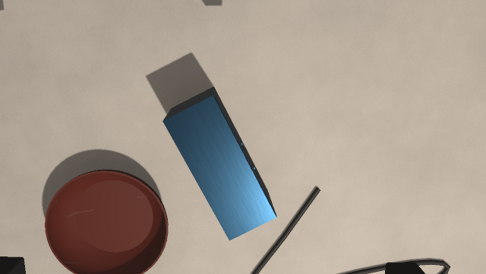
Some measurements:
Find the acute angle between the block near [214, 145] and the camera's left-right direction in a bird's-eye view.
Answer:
~63°.
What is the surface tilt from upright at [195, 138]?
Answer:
~90°.
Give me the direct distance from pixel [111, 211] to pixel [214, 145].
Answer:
~10 cm.
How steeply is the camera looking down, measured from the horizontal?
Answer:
~77°.
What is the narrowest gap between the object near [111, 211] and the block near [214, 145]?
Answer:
~3 cm.
